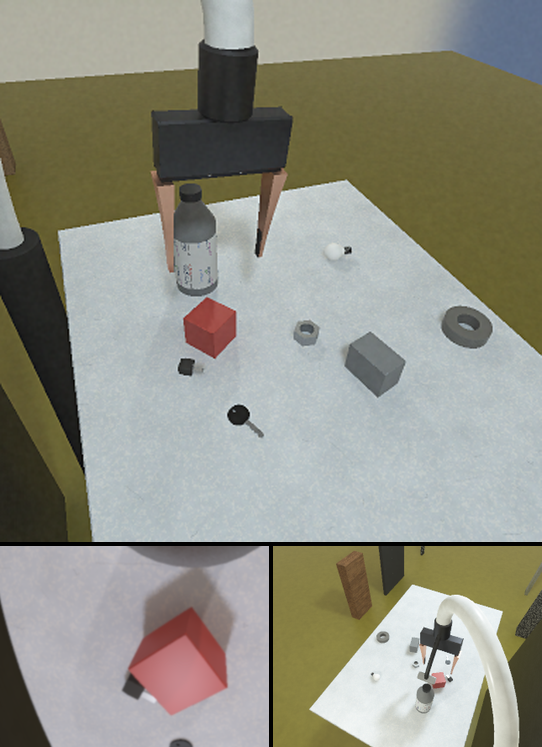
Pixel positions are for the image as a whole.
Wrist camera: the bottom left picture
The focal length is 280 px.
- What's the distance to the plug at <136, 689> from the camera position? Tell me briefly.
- The depth of the plug at <136, 689> is 0.247 metres.
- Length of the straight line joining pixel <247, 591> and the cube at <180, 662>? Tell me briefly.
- Measured point to point, pixel <247, 591> and the cube at <180, 662> are 0.077 metres apart.
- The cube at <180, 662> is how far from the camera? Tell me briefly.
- Looking through the camera, the cube at <180, 662> is about 0.181 metres away.
